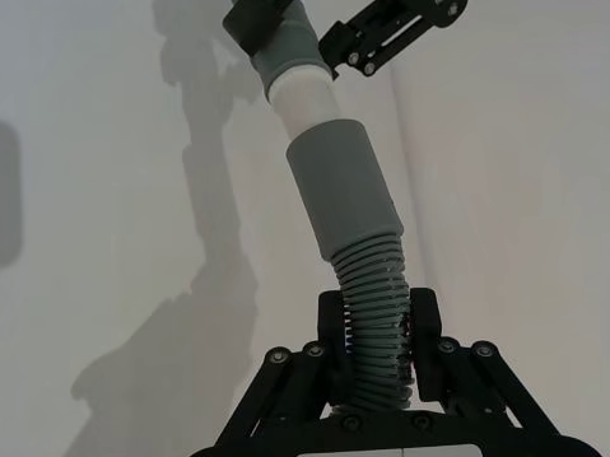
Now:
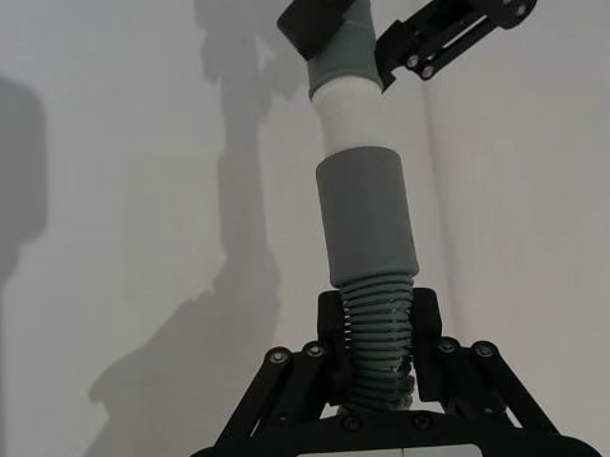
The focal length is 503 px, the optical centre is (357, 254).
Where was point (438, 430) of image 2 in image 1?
on the gripper
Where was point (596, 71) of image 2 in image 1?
[558, 95]
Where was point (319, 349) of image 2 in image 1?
on the gripper
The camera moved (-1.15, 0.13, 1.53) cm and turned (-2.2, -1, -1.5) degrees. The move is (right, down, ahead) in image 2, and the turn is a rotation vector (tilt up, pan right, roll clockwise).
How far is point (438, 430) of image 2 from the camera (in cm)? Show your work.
Match in image 1: it moves with the camera, so can't triangulate
Depth by eye ≈ 12.1 cm
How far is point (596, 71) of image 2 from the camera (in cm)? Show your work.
Match in image 1: (558, 95)
Lens distortion: small
Without the rotation = (558, 95) rotated by (2.2, 1, 1.5) degrees = (575, 78)
Shift in x = 575 − 596 = -21 px
Pixels from centre = 575 − 357 = 218 px
Depth = (focal length × move right − pixels from centre × move ahead) ÷ shift = (503 × (-1.15) − 218 × 1.53) ÷ (-21) = (-578.45 − 333.54) ÷ (-21) = -911.99 ÷ (-21) = 43.4 cm
